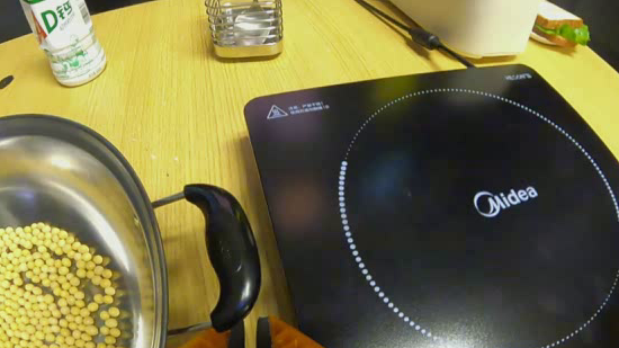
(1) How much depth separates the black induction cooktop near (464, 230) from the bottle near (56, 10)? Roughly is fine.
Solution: Around 0.07 meters, I think.
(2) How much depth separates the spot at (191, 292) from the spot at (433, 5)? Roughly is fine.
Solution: Around 0.15 meters, I think.
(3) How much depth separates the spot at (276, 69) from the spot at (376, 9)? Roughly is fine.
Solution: Around 0.08 meters, I think.
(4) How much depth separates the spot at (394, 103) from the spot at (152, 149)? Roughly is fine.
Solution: Around 0.04 meters, I think.
